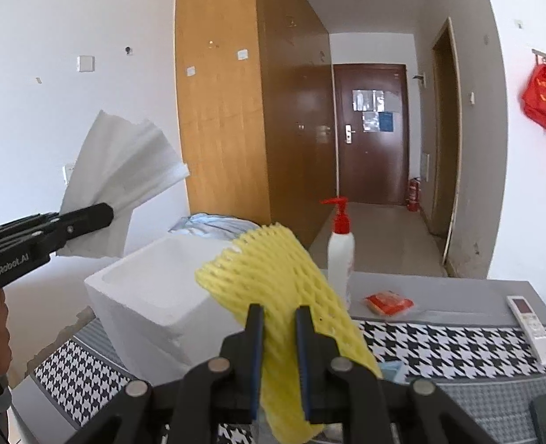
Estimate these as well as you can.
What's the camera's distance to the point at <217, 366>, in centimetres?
7.3 centimetres
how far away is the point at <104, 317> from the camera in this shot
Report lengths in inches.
10.9 inches
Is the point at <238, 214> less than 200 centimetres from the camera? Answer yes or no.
yes
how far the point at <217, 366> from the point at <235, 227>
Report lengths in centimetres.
149.0 centimetres
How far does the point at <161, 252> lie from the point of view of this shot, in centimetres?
38.0 centimetres
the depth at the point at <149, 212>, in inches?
56.8 inches
